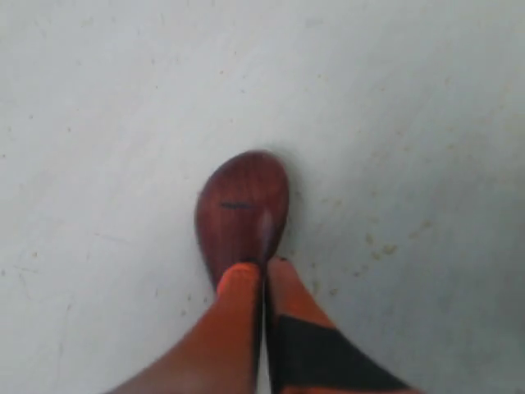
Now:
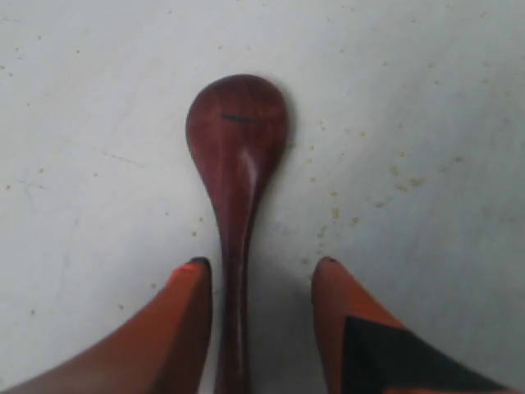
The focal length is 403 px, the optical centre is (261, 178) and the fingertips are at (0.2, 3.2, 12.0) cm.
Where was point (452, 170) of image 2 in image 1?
[421, 236]
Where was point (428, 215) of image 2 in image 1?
[402, 282]
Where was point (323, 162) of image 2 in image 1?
[304, 233]
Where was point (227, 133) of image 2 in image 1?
[225, 220]
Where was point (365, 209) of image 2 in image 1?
[344, 279]
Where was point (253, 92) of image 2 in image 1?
[249, 175]
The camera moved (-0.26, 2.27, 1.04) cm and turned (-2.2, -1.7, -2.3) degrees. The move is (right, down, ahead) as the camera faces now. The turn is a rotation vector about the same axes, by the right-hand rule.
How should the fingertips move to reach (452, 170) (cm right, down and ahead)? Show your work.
In image 1: (421, 236)
Lens distortion: small
Without the rotation = (421, 236) rotated by (2.2, 1.7, 2.3) degrees = (432, 228)
Shift in y = 228 - 170 = 58 px
Pixels from centre = 228 - 178 = 50 px
Depth = (focal length × move down - pixels from centre × move ahead) / shift = (403 × 2.27 - 50 × 1.04) / 58 = (914.81 - 52) / 58 = 862.81 / 58 = 14.9 cm
Right of the camera = (x - centre x) × depth / focal length = (452 - 261) × 14.9 / 403 = 7.1 cm
Down from the camera = (y - centre y) × depth / focal length = (170 - 178) × 14.9 / 403 = -0.3 cm
Offset = (right, down, depth) - fingertips = (7.1, -0.3, 14.9) - (0.2, 3.2, 12.0) = (6.9, -3.5, 2.9) cm
Between the fingers? no
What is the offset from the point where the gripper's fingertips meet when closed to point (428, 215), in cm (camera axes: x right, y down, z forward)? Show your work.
In image 1: (402, 282)
Lens distortion: small
Without the rotation = (402, 282) rotated by (2.2, 1.7, 2.3) degrees = (410, 272)
Shift in y = 272 - 215 = 57 px
Pixels from centre = 272 - 178 = 94 px
Depth = (focal length × move down - pixels from centre × move ahead) / shift = (403 × 2.27 - 94 × 1.04) / 57 = (914.81 - 97.76) / 57 = 817.05 / 57 = 14.3 cm
Right of the camera = (x - centre x) × depth / focal length = (428 - 261) × 14.3 / 403 = 5.9 cm
Down from the camera = (y - centre y) × depth / focal length = (215 - 178) × 14.3 / 403 = 1.3 cm
Offset = (right, down, depth) - fingertips = (5.9, 1.3, 14.3) - (0.2, 3.2, 12.0) = (5.7, -1.9, 2.3) cm
Between the fingers? no
